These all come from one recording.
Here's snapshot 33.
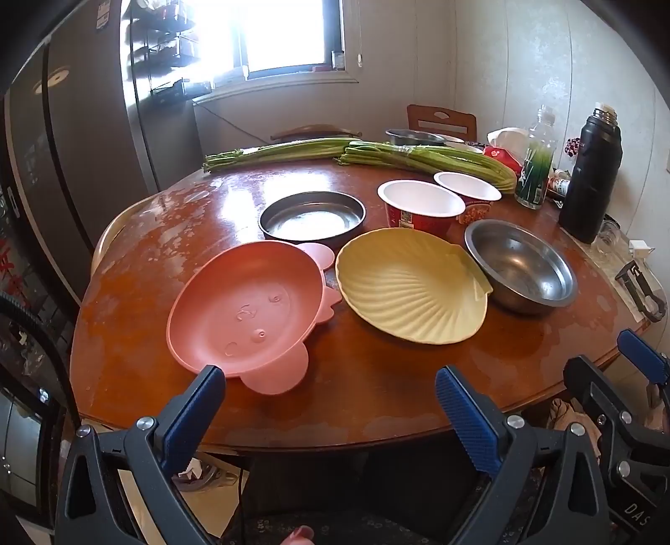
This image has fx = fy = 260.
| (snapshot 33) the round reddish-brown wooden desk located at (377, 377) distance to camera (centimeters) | 18.0 |
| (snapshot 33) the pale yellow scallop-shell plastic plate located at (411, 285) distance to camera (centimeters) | 23.8 |
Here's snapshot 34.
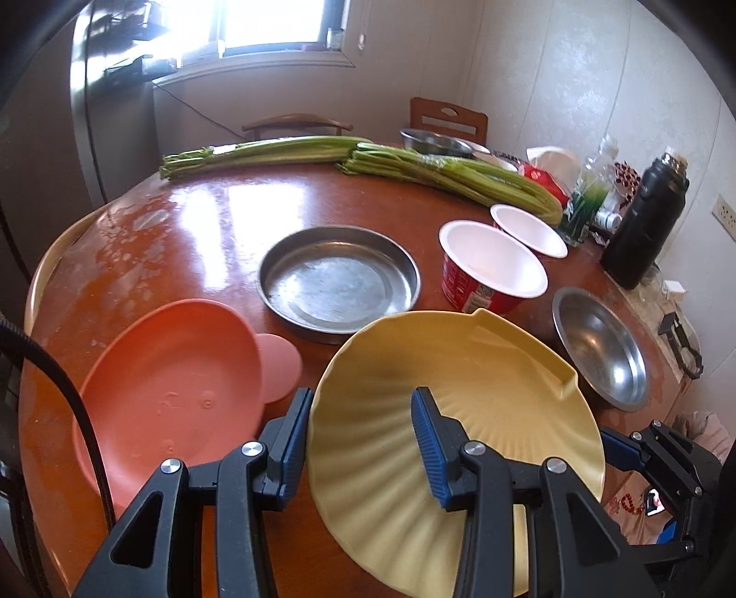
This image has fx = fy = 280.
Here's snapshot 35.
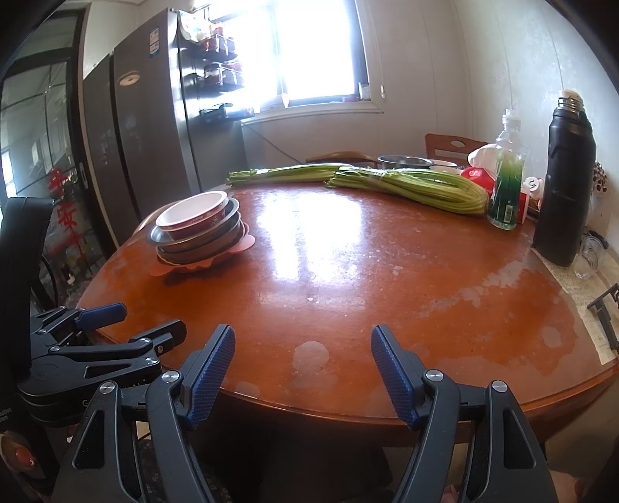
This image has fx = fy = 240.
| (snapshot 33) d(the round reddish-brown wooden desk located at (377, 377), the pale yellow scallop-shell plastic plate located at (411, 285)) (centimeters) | 9.9 |
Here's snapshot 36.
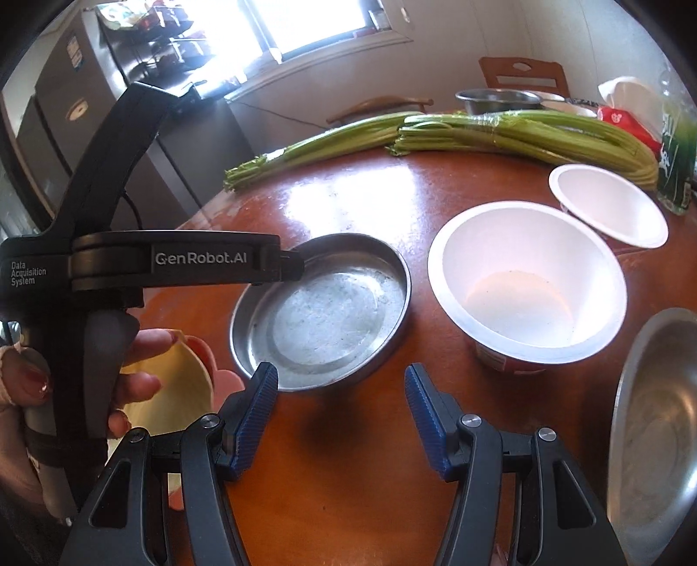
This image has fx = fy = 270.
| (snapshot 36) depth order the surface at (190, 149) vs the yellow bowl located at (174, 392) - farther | surface at (190, 149) |
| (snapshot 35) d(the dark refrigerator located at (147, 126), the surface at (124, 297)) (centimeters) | 103.8 |
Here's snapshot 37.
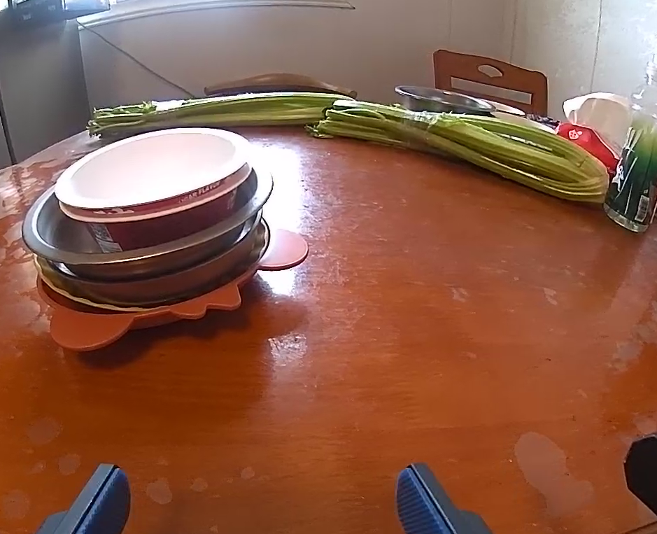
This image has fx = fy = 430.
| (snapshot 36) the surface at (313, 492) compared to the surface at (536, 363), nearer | surface at (536, 363) |
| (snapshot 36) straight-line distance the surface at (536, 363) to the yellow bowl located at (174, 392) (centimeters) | 21.7 |
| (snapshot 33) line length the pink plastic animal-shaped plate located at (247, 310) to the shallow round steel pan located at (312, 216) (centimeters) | 18.7 |
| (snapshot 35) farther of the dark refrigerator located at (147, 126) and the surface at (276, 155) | surface at (276, 155) |
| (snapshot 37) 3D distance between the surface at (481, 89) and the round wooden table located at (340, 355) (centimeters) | 134.2 |
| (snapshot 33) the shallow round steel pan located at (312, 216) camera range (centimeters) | 35.1 |
